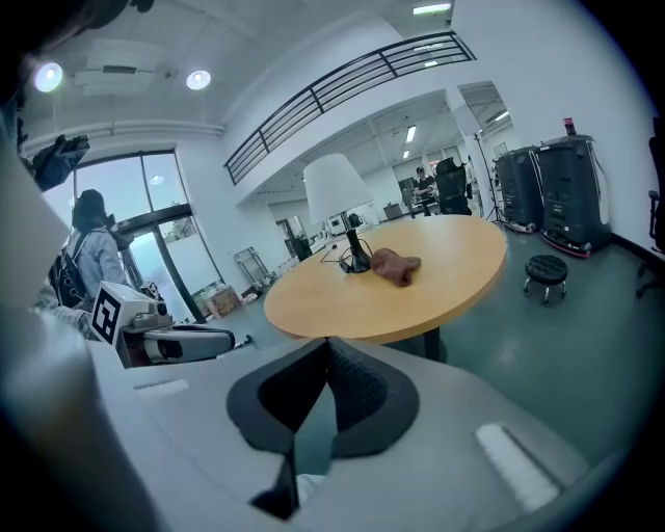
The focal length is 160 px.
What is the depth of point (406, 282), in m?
0.315
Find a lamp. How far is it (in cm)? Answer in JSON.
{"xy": [339, 186], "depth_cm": 38.0}
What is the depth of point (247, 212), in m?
3.965
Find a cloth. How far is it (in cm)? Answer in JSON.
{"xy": [395, 264], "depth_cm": 35.6}
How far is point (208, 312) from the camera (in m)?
2.871
